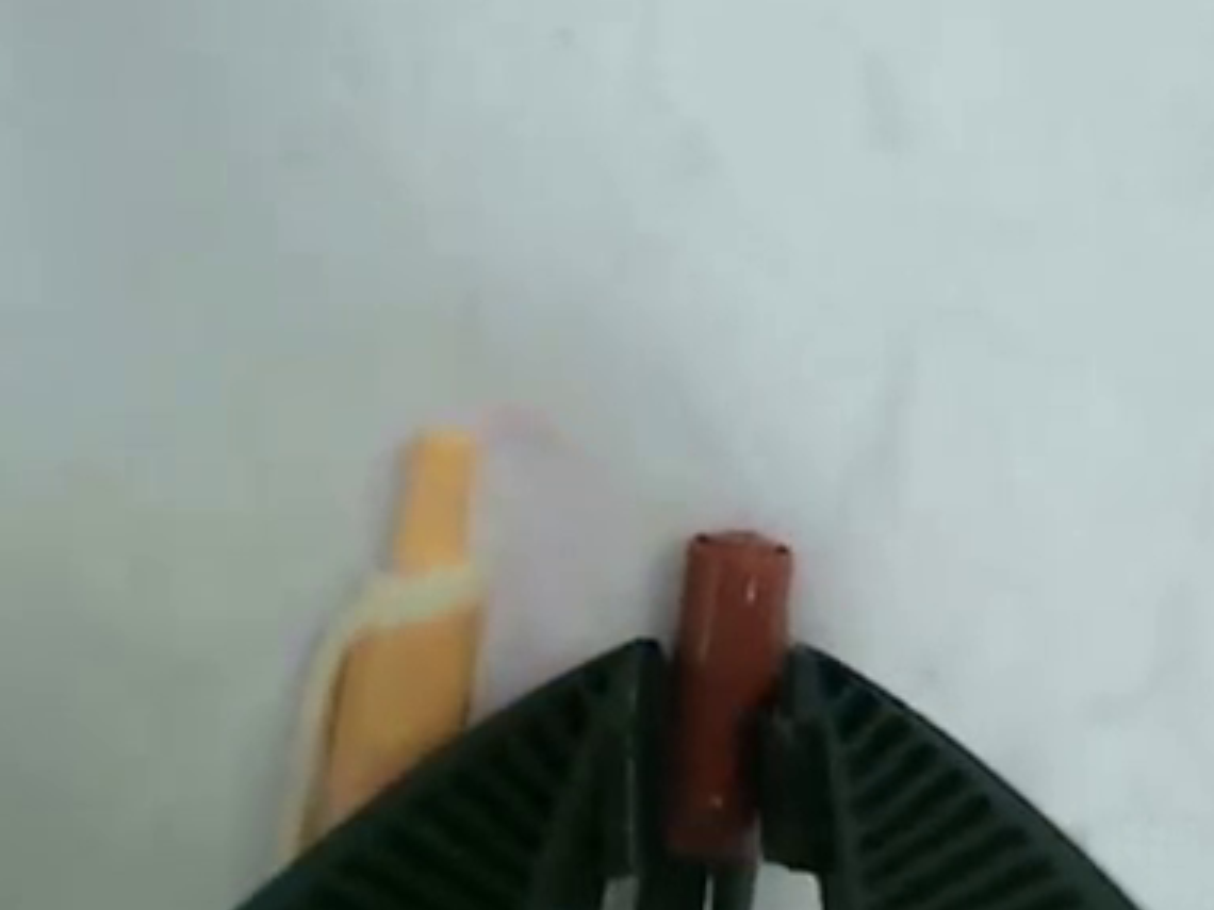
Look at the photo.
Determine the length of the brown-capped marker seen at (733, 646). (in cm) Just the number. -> 3.1
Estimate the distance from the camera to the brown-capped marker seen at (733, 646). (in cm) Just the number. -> 13.1
